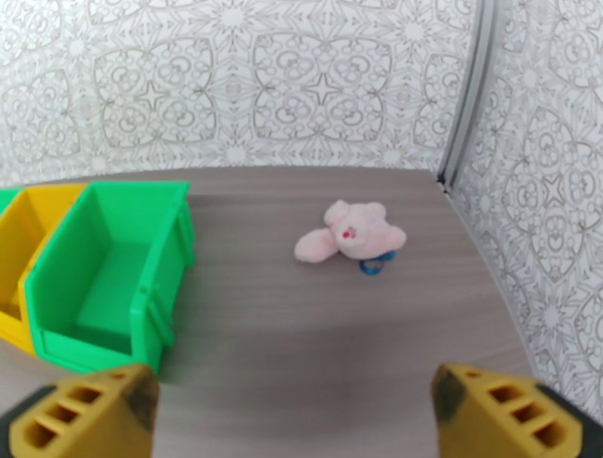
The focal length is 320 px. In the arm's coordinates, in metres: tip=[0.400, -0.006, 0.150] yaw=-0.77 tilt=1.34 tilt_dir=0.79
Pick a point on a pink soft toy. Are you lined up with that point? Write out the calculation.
Pink soft toy: at (350, 236)
Going straight down, the gripper lands at: (297, 451)
Offset right in the image ≈ 0.049 m
Offset up in the image ≈ 0.182 m
Image right, in the arm's axes = (cos(yaw), sin(yaw)) = (cos(-0.77), sin(-0.77)) = (0.718, -0.696)
Image up, in the arm's axes = (-sin(yaw), cos(yaw)) = (0.696, 0.718)
Move = offset right * image right + offset up * image up = 0.049 * (0.718, -0.696) + 0.182 * (0.696, 0.718) = (0.162, 0.097) m
New position = tip + move = (0.400, -0.006) + (0.162, 0.097) = (0.562, 0.091) m
Length of the move = sqrt(0.162^2 + 0.097^2) = 0.189 m
Lined up (within 0.02 m)? 0.189 >= 0.02, so no
